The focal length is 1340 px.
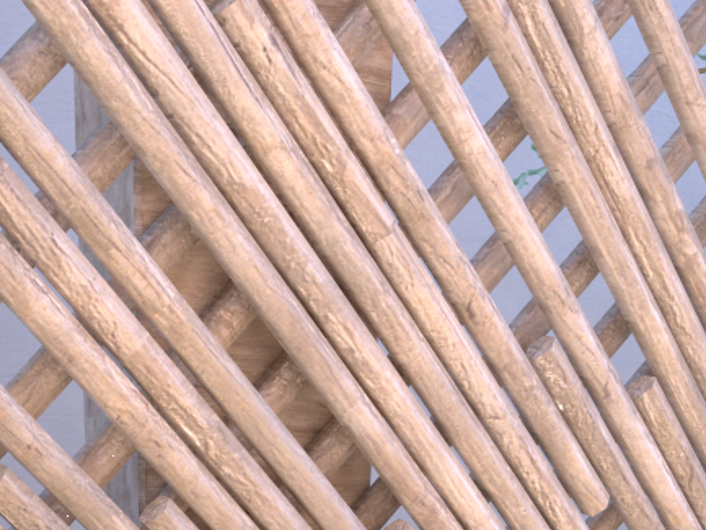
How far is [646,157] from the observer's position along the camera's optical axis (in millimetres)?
1457

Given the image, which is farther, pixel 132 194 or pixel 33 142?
pixel 132 194

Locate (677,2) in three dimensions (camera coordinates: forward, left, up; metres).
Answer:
(3.29, -0.69, 0.51)

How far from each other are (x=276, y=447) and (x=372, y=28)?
36cm

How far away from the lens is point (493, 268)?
144 centimetres

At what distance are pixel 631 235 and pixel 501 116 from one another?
166 millimetres

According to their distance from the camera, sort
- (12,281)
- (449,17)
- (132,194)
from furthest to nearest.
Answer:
1. (449,17)
2. (132,194)
3. (12,281)

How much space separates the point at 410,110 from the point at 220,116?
0.22m

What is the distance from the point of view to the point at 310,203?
1.26 meters

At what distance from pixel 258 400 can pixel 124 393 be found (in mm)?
123

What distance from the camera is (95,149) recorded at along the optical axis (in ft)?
4.04

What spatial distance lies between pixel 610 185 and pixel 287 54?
0.36 meters

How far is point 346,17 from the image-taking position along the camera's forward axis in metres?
1.36

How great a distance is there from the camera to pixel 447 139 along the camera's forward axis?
53.3 inches

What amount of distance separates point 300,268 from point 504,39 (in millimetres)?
277

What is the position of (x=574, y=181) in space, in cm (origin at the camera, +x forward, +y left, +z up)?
(141, -21, 7)

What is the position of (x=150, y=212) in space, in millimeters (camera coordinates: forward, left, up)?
(1284, 169, 35)

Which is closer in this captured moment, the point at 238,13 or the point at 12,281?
the point at 12,281

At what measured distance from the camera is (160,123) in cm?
119

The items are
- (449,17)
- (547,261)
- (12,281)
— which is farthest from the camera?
(449,17)

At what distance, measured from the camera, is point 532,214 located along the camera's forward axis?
1465 mm

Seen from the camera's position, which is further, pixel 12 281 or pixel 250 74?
pixel 250 74

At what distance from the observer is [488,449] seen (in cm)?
137
